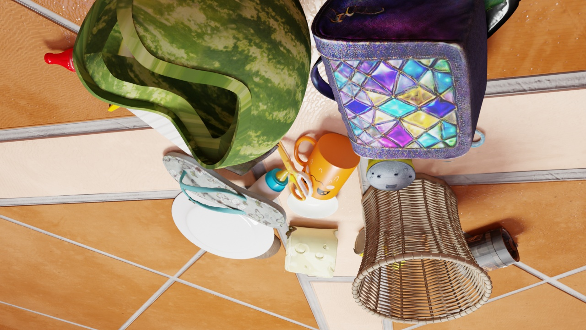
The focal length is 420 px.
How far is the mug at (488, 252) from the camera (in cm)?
89.6
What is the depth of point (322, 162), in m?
0.703
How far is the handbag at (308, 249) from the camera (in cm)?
95.3
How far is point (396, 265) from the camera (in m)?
0.892
